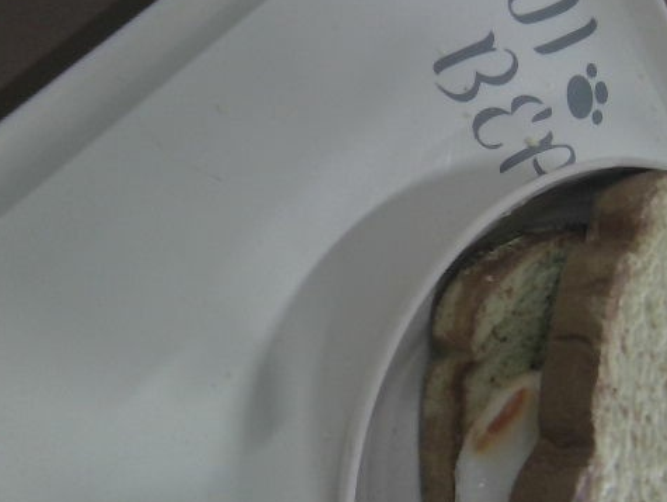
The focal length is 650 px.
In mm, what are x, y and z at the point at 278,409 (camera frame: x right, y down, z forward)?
(-16, 45, 188)

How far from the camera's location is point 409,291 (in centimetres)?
20.4

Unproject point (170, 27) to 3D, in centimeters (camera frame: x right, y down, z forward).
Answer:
(-4.1, -5.7, 16.3)

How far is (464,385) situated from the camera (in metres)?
0.192

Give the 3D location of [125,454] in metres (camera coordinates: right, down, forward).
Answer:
(-0.054, 0.053, 0.171)

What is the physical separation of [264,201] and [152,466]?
77mm

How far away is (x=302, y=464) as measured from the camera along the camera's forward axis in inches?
7.61

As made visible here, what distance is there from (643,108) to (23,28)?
8.17 inches

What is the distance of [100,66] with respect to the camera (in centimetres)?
15.8

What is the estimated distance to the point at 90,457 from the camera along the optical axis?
16.7 centimetres

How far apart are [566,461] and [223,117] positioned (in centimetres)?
12.5

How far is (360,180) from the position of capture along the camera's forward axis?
19.4 centimetres

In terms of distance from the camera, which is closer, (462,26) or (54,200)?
(54,200)

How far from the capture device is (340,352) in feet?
0.642

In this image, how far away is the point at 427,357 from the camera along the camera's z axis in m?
0.204

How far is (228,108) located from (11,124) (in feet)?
0.175

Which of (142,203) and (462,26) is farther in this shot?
(462,26)

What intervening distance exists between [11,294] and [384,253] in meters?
0.103

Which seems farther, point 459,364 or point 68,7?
point 459,364

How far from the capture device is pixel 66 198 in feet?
0.523

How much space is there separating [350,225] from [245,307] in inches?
1.55
